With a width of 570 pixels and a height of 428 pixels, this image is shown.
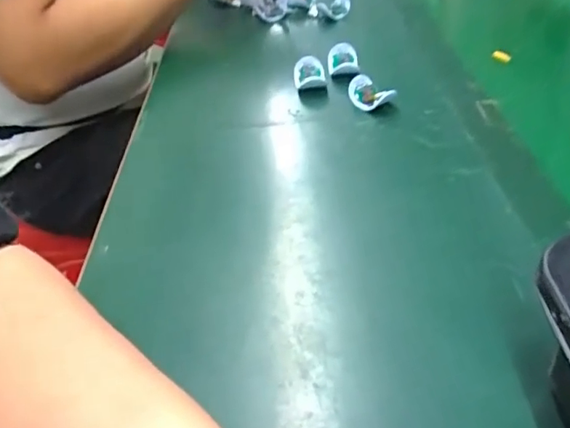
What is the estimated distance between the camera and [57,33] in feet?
1.69

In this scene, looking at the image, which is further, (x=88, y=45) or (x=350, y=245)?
(x=88, y=45)

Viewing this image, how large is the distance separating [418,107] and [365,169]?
108 millimetres

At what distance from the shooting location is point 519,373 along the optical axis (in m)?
0.27

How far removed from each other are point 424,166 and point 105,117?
51.6cm

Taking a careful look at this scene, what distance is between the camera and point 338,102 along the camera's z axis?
50.8cm

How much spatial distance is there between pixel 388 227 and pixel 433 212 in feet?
0.12

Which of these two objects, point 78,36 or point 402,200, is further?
point 78,36

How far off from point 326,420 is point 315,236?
0.454 ft

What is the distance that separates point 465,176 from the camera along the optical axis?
15.49 inches

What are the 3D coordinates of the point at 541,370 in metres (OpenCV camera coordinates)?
(0.132, 0.081, 0.268)

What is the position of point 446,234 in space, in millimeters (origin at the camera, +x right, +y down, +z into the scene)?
(111, 14, 358)

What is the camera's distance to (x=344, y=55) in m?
0.55

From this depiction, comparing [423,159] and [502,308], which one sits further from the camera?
[423,159]

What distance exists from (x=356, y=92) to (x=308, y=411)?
324mm

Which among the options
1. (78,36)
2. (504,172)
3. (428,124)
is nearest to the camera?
(504,172)

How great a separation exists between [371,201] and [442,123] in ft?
0.41

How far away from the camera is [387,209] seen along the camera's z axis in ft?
1.23

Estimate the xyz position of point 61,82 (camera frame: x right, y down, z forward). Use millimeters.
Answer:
(-240, -141, 557)

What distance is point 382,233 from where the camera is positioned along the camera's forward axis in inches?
14.24

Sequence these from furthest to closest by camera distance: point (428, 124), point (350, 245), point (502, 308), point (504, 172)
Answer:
point (428, 124), point (504, 172), point (350, 245), point (502, 308)

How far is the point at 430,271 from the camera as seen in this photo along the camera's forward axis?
33.6cm

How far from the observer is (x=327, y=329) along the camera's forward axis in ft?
0.98
